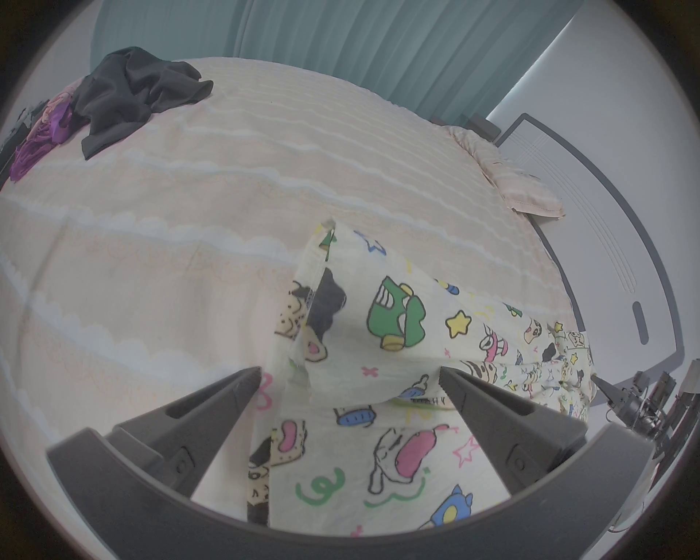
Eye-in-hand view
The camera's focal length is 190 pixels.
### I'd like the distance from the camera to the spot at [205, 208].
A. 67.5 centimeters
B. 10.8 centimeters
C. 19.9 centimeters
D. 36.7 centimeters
B. 10.8 centimeters

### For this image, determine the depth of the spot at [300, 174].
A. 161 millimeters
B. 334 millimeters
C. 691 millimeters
A. 161 millimeters

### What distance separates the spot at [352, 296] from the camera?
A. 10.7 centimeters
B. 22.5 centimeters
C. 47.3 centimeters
A. 10.7 centimeters

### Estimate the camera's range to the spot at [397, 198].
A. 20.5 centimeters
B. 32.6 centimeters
A. 20.5 centimeters

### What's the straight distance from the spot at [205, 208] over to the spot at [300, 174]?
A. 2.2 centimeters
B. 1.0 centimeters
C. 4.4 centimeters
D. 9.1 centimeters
D. 9.1 centimeters

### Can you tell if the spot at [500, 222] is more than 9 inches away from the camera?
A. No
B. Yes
B. Yes

